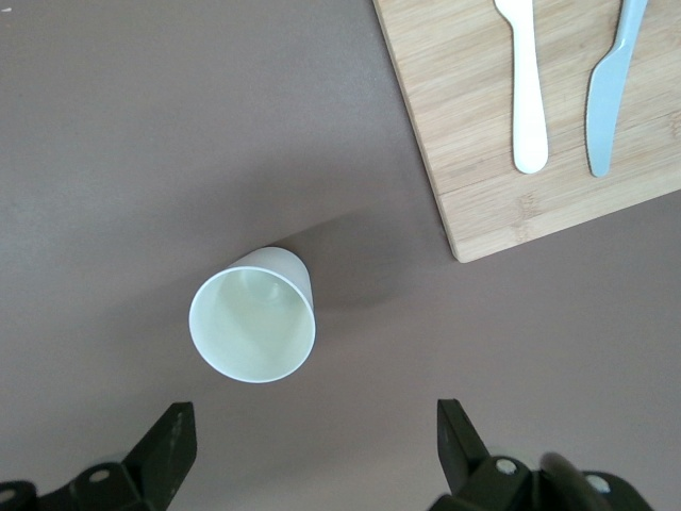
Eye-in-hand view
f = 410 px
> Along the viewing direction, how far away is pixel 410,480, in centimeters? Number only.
38.0
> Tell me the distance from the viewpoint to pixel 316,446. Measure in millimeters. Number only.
368
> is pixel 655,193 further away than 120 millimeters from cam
yes
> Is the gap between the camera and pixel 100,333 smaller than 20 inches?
yes
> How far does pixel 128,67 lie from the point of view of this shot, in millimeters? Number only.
280
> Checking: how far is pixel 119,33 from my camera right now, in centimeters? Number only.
27.3
